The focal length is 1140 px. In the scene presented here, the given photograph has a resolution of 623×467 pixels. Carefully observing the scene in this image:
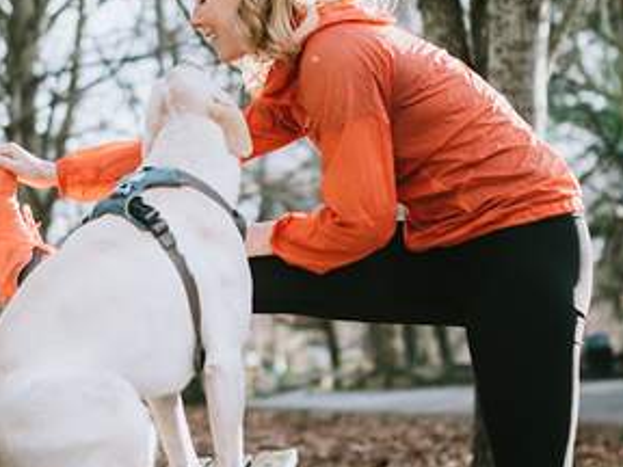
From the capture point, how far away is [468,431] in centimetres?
1245

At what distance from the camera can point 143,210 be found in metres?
2.38

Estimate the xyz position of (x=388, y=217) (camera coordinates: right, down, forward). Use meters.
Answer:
(0.17, -0.03, 2.48)

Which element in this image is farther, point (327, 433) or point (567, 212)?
point (327, 433)

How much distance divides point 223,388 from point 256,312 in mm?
414

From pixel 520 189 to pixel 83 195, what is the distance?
1.13m

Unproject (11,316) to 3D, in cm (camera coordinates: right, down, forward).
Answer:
(-61, 17, 229)

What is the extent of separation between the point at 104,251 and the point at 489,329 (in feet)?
2.84

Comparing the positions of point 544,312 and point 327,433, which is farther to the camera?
point 327,433

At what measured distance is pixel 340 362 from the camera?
3575 centimetres

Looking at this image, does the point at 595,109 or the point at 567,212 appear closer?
the point at 567,212

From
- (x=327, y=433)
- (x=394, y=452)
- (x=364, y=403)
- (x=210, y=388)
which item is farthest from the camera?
(x=364, y=403)

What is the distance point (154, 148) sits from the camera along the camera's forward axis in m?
2.60

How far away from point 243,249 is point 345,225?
0.76ft

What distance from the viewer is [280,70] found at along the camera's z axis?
2731 mm

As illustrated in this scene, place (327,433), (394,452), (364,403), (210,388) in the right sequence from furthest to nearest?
(364,403)
(327,433)
(394,452)
(210,388)

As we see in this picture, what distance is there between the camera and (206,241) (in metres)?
2.44

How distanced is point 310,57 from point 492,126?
0.45 metres

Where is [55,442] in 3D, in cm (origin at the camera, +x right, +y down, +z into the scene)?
(-49, 40, 216)

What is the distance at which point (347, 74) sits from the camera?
2476 millimetres

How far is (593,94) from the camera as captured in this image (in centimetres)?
1228

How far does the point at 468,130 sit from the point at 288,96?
1.56ft

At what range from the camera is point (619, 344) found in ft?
96.7
